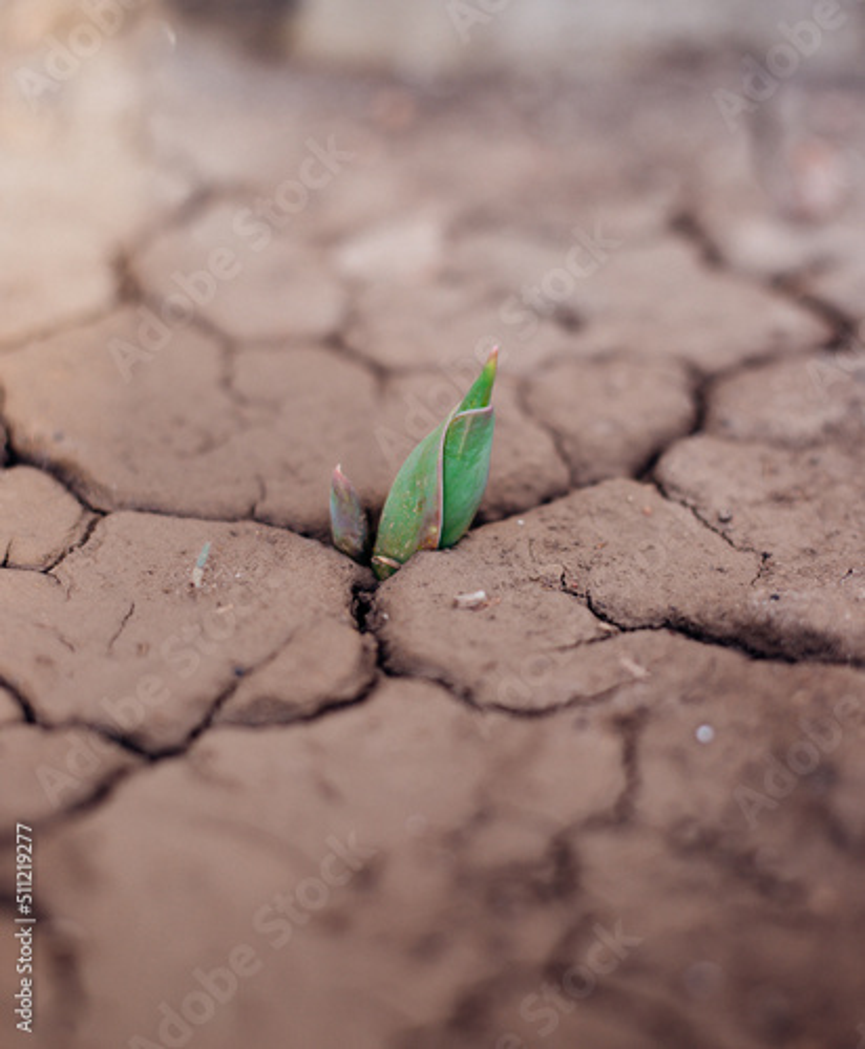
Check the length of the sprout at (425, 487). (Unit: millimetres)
63

